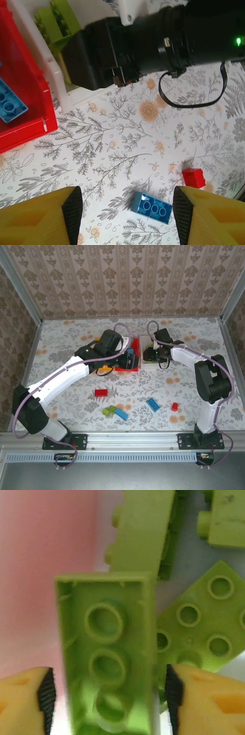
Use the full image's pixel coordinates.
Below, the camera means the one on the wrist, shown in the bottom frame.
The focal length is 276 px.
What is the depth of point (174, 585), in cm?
13.0
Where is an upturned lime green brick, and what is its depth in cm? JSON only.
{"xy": [105, 651], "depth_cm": 8.9}
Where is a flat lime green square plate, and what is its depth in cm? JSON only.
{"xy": [218, 616], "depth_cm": 10.6}
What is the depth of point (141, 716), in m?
0.09
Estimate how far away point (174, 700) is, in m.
0.08
